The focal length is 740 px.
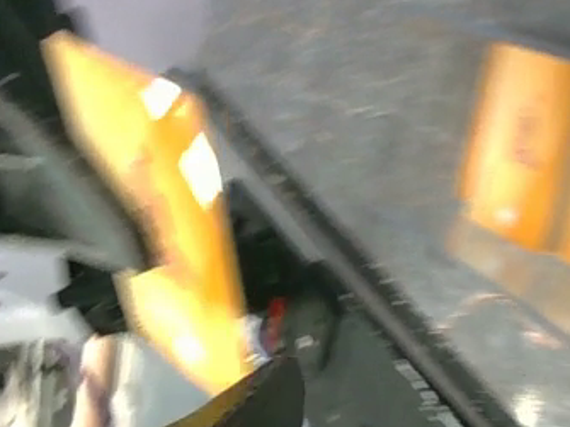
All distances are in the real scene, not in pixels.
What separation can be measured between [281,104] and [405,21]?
0.167 m

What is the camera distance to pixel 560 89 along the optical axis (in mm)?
307

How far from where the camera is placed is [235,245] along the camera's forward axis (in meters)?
0.603

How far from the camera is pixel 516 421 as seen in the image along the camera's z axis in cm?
34.8

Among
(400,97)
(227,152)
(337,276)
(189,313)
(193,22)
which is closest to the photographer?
(189,313)

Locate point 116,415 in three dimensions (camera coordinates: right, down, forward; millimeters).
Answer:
(-219, 272, 1032)

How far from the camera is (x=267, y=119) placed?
603 mm

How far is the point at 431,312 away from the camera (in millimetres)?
411

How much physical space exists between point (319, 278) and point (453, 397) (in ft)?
0.509

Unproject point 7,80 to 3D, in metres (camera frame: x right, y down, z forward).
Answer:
(-0.062, -0.030, 0.192)

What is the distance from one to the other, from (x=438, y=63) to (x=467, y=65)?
25mm

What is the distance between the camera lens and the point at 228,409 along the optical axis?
11.3 cm

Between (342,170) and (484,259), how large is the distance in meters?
0.152

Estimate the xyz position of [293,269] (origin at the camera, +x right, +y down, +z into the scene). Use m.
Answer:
(0.008, 0.041, 0.545)

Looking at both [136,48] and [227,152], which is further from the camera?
[136,48]

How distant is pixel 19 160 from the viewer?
0.200 m

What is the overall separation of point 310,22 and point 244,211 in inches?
6.75

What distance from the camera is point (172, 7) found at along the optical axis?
782mm

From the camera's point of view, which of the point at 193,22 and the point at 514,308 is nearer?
the point at 514,308

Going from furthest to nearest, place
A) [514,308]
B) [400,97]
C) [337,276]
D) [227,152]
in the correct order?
[227,152], [337,276], [400,97], [514,308]

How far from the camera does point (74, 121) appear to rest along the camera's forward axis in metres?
0.188

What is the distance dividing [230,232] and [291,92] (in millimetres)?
138

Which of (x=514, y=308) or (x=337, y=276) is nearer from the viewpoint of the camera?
(x=514, y=308)
